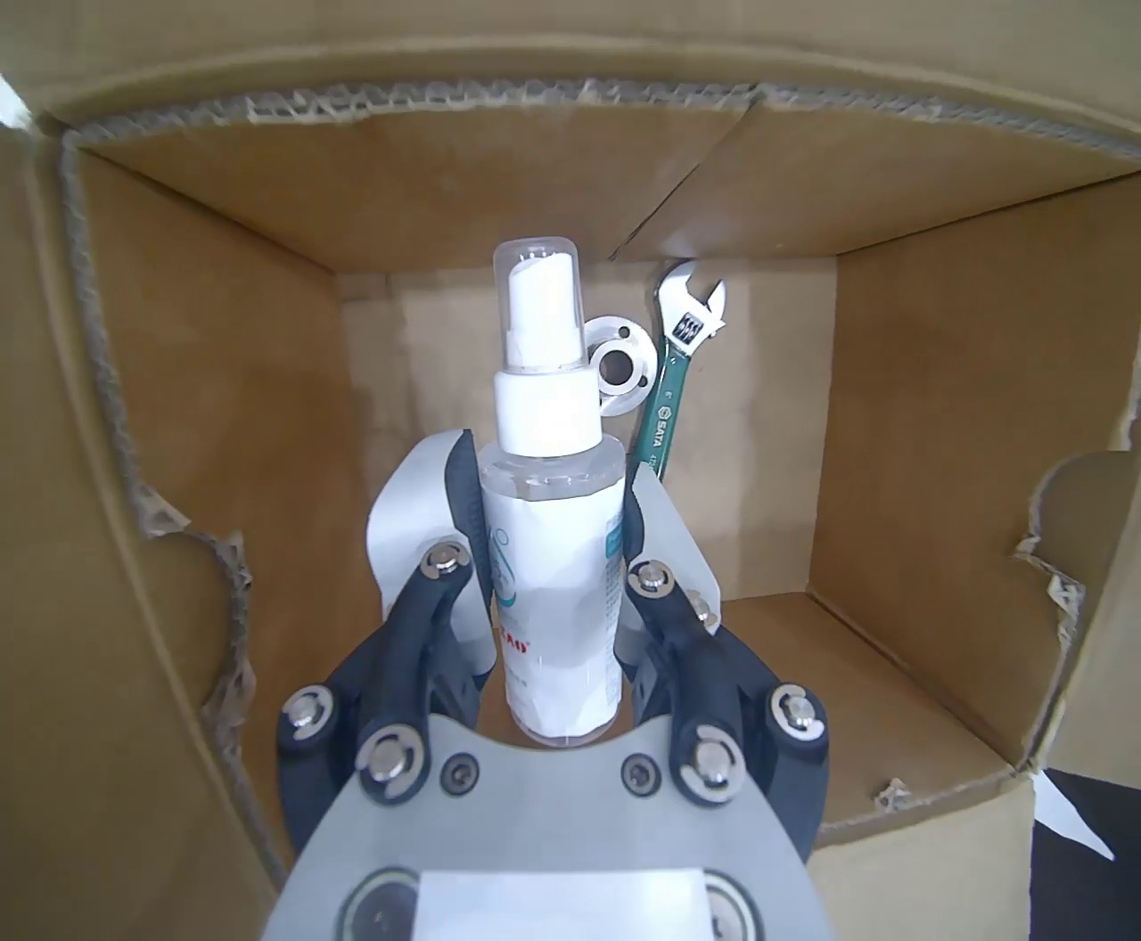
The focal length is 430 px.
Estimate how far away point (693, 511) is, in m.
0.278
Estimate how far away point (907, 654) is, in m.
0.219
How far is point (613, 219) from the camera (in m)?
0.162
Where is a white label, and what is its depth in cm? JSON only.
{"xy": [556, 553], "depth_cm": 10.4}
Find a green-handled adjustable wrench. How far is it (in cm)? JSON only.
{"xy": [691, 322], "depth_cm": 23.7}
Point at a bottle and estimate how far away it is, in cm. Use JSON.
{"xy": [553, 478], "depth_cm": 9.7}
